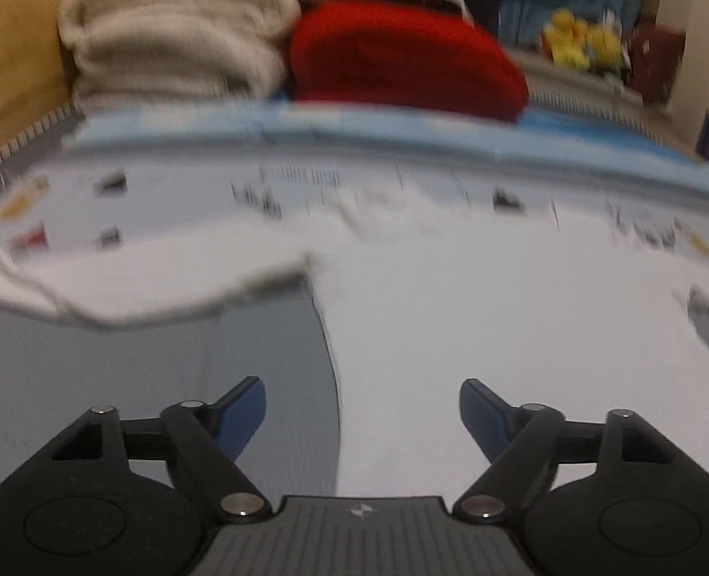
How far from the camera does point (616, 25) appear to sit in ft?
4.737

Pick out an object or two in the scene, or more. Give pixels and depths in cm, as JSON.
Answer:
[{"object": "white long-sleeved shirt", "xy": [513, 314], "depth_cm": 43.4}, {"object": "grey bed cover", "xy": [128, 391], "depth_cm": 31.5}]

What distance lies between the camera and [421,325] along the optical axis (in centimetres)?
41.2

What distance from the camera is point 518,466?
7.1 centimetres

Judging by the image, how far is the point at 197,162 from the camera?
2.138 feet

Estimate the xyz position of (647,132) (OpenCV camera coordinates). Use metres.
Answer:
(1.221, -0.653, 1.300)

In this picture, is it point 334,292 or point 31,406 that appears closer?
point 31,406

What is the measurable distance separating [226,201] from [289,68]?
52.3cm

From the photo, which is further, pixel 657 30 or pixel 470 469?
pixel 657 30

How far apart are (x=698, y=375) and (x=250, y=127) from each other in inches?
33.80

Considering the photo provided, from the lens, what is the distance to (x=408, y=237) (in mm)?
531

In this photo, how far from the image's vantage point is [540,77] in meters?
1.329

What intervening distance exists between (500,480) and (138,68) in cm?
109.1

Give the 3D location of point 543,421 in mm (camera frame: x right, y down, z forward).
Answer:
(46, 33, 89)

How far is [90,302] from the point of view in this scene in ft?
1.255

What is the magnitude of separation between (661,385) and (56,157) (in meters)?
1.091

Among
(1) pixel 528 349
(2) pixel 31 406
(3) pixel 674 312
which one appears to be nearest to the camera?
(2) pixel 31 406

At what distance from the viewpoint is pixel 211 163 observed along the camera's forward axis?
0.649 meters
